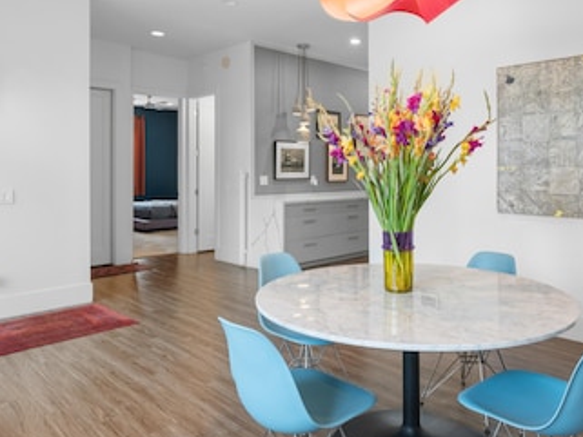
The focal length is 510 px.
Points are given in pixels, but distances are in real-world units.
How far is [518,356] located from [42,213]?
4.12m

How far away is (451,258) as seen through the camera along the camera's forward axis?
4.36 metres

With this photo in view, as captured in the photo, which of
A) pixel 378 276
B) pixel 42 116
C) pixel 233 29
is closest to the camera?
pixel 378 276

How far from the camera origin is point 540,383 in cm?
200

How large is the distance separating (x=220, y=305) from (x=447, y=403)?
2659mm

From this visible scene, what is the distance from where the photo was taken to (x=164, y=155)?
1246 cm

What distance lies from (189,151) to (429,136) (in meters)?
6.09

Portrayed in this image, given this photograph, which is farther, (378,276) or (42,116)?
(42,116)

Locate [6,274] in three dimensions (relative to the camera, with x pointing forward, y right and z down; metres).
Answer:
(4.63, -2.40, 0.46)

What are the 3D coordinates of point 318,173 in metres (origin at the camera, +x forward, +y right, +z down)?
(7.51, 0.44, -0.69)

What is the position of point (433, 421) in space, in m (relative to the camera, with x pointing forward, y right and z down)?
(2.53, 0.71, 0.99)

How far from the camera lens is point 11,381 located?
336 centimetres

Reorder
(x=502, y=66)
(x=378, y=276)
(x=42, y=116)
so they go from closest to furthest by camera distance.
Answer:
(x=378, y=276)
(x=502, y=66)
(x=42, y=116)

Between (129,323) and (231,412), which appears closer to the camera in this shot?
(231,412)

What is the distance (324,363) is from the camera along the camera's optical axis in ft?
11.6

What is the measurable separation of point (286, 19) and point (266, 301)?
14.0ft

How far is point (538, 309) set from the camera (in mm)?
1925

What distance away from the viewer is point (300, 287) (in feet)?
7.79

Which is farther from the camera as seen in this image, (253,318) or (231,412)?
(253,318)

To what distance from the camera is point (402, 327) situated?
1760 mm

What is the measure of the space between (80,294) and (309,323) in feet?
12.5

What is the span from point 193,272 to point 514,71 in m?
4.39

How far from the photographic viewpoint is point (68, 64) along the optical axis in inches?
189
